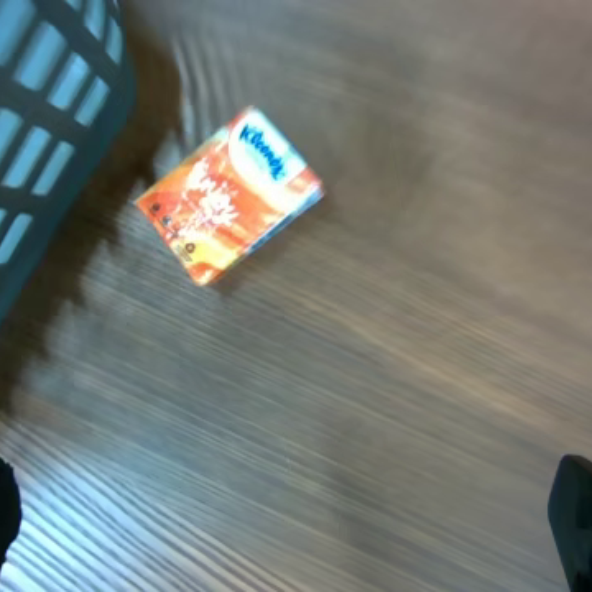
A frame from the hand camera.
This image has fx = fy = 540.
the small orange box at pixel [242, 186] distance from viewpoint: 24 cm
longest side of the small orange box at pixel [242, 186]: 7 cm
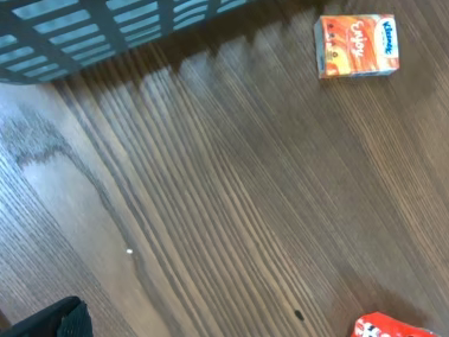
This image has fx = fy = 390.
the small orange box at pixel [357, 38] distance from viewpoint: 35 cm
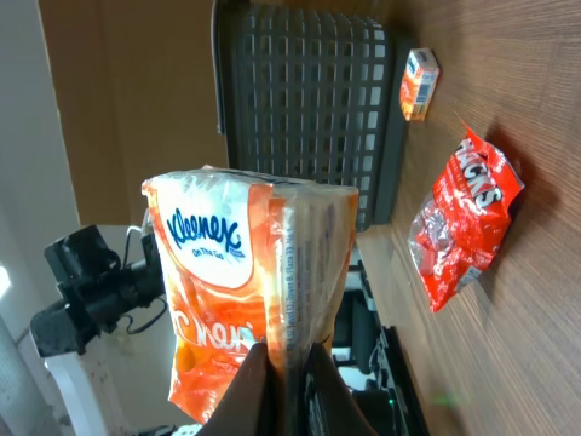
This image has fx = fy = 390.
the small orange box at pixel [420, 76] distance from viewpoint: 46 cm
